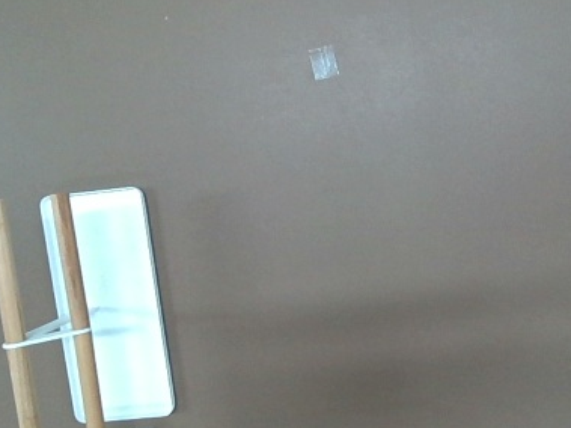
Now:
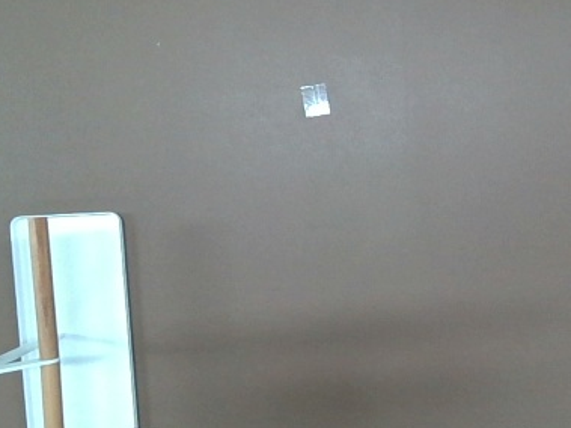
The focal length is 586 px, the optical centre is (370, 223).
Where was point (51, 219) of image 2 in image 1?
[76, 196]
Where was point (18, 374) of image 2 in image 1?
[57, 343]
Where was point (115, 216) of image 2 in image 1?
[137, 191]
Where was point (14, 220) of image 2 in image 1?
[43, 200]
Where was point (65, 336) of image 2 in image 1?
[99, 309]
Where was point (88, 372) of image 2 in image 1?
[122, 342]
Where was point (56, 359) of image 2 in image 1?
[87, 329]
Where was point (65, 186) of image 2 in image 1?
[88, 164]
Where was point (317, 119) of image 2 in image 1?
[326, 82]
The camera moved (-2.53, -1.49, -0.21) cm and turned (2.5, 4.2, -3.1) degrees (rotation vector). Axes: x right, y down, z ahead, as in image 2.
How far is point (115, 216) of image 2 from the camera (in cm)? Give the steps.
Same point in image 1: (137, 191)
Lens distortion: small
Corrected for the turn = (137, 191) rotated by (-2.5, -4.2, 3.1) degrees = (88, 202)
Parallax in x = 88 - 115 = -27 px
Pixels from centre = 88 - 370 = -282 px
Depth = (focal length × move right - pixels from centre × move ahead) / parallax = (586 × (-2.53) - (-282) × (-0.21)) / (-27) = (-1482.58 - 59.22) / (-27) = -1541.8 / (-27) = 57.1 cm
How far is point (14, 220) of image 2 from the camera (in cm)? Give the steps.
Same point in image 1: (43, 200)
Lens distortion: small
Corrected for the turn = (43, 200) rotated by (-2.5, -4.2, 3.1) degrees = (-14, 205)
Parallax in x = -14 - 14 = -28 px
Pixels from centre = -14 - 370 = -384 px
Depth = (focal length × move right - pixels from centre × move ahead) / parallax = (586 × (-2.53) - (-384) × (-0.21)) / (-28) = (-1482.58 - 80.64) / (-28) = -1563.22 / (-28) = 55.8 cm
